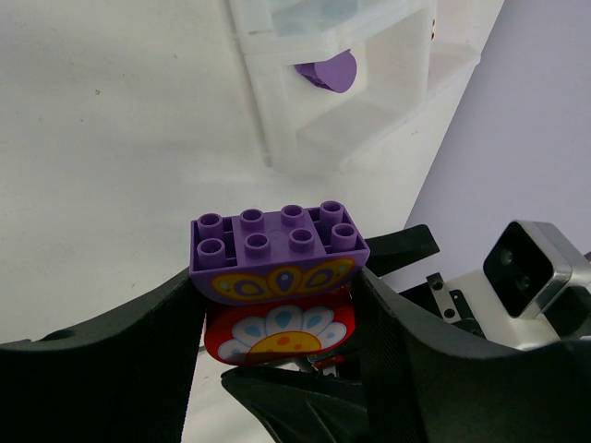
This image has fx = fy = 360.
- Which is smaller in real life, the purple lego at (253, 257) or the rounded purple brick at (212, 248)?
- The rounded purple brick.
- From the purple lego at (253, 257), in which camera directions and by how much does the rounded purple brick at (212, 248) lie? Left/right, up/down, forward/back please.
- Left 1.5cm / up 0.3cm / forward 0.5cm.
